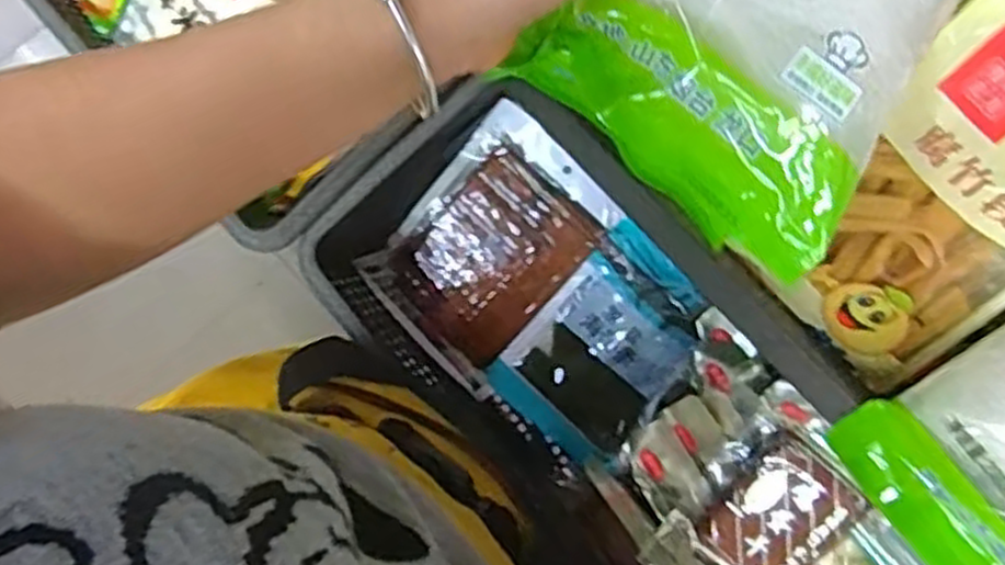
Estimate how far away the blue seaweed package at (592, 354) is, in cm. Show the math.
Opposite edges: (661, 289), (536, 428)
Actual size ≈ 15.5 cm
Apparent size = √((661 - 536)² + (428 - 289)²) = 187 px
Focal length ≈ 840 px
Distance from the camera = focal length · actual size / apparent size = 840 · 15.5 / 187 = 69.6 cm
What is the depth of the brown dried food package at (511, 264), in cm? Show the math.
Opposite edges: (569, 156), (410, 335)
Actual size ≈ 20.5 cm
Apparent size = √((569 - 410)² + (335 - 156)²) = 239 px
Distance from the camera = focal length · actual size / apparent size = 840 · 20.5 / 239 = 72.1 cm
